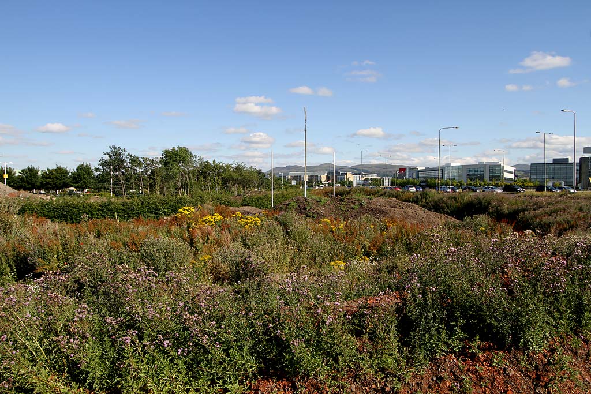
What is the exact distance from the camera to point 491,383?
3.65 meters

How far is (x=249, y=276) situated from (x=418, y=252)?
11.1ft

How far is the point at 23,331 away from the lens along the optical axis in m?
3.65

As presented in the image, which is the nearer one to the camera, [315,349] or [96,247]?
[315,349]

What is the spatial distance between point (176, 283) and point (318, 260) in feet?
10.8

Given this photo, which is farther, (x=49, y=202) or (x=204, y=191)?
(x=204, y=191)

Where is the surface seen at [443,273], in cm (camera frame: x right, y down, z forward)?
(161, 83, 459)

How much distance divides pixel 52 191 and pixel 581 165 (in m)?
82.6

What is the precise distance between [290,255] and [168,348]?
433 centimetres

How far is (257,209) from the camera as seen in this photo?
21219 millimetres

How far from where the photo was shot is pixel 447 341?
13.0 feet

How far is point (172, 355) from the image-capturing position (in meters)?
3.44

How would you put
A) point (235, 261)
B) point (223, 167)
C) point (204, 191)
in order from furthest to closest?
1. point (223, 167)
2. point (204, 191)
3. point (235, 261)

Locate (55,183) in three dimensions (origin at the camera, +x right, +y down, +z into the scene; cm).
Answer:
(-2858, -158, 5006)

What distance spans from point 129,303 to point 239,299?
109cm

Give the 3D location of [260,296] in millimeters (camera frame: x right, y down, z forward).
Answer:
(-362, 1035, 4363)

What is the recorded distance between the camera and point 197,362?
3561 mm

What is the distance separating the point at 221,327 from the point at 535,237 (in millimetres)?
6114

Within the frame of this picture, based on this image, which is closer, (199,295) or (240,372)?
(240,372)

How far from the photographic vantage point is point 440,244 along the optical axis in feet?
23.5

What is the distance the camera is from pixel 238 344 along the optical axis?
3.50 metres

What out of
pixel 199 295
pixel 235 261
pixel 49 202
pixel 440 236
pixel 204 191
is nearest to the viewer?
pixel 199 295

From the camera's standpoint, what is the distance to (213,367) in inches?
136
